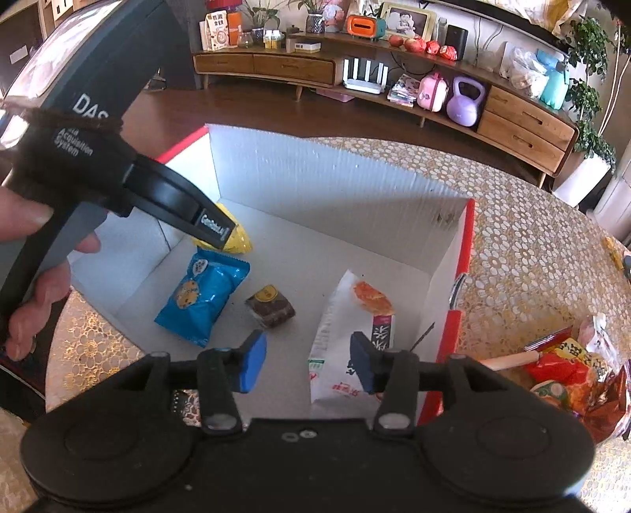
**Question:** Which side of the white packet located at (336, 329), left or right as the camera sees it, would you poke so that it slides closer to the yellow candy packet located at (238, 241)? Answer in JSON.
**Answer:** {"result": "right"}

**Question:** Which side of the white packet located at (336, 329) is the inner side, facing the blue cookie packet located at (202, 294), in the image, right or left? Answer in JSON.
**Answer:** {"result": "left"}

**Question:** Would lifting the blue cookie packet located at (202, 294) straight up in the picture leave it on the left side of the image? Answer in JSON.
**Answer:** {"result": "yes"}

